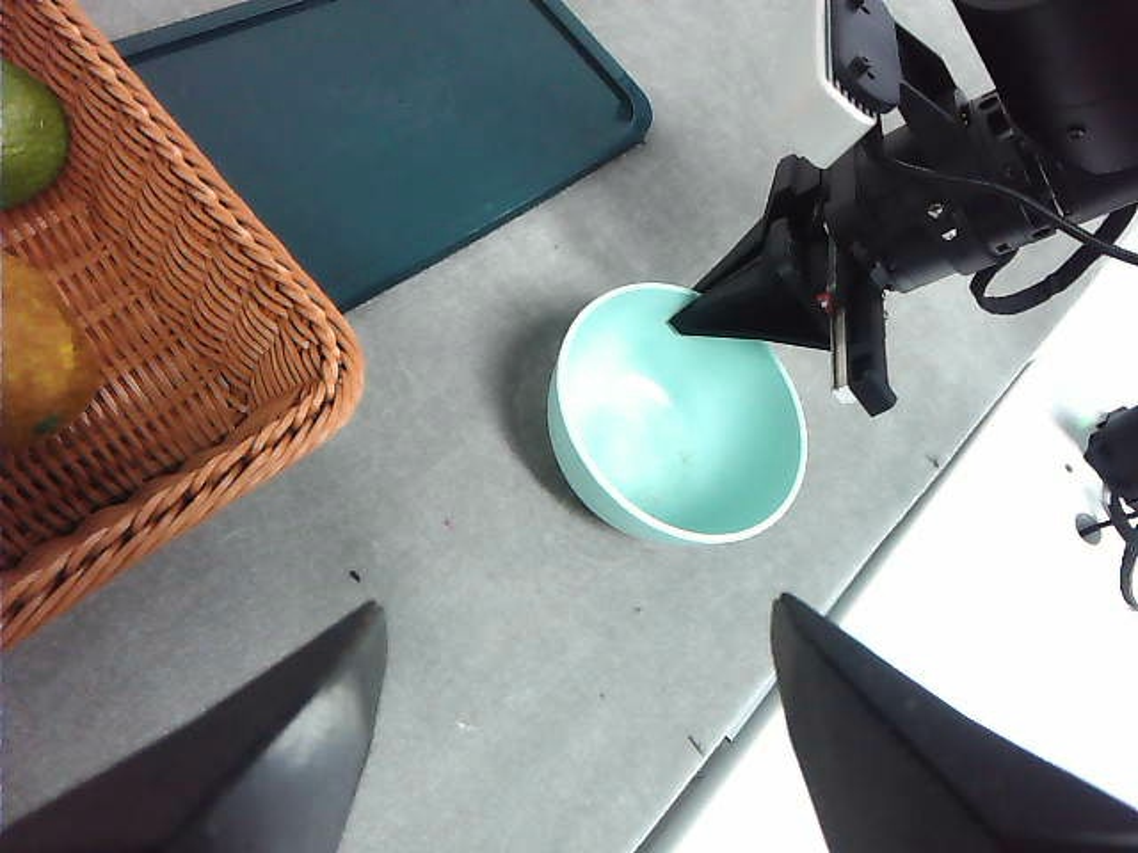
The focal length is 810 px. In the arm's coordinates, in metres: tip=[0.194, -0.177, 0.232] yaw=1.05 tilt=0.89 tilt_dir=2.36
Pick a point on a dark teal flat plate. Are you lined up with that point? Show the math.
Dark teal flat plate: pixel (393, 123)
Spot straight below the gripper: (417, 768)
Offset right in the picture: about -0.042 m
Offset up in the picture: about 0.298 m
Picture right, in the arm's axes = (cos(yaw), sin(yaw)) = (cos(1.05), sin(1.05)) = (0.498, 0.867)
Picture up, in the arm's axes = (-sin(yaw), cos(yaw)) = (-0.867, 0.498)
Move = offset right * picture right + offset up * picture up = -0.042 * (0.498, 0.867) + 0.298 * (-0.867, 0.498) = (-0.279, 0.112) m
Target = tip + move = (0.194, -0.177) + (-0.279, 0.112) = (-0.085, -0.065) m
Distance to move = sqrt((-0.279)^2 + 0.112^2) = 0.301 m
Lined up (within 0.02 m)? 0.301 >= 0.02, so no
